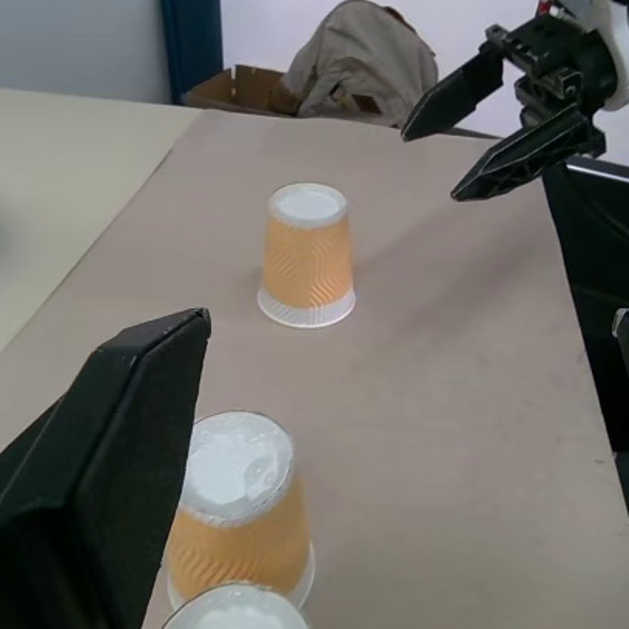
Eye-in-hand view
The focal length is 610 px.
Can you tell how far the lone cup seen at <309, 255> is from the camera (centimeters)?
Close to 40.4 centimeters.

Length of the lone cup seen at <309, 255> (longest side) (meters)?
Roughly 0.100 meters at its longest.

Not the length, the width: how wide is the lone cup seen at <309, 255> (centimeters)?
My estimate is 6.1 centimeters.

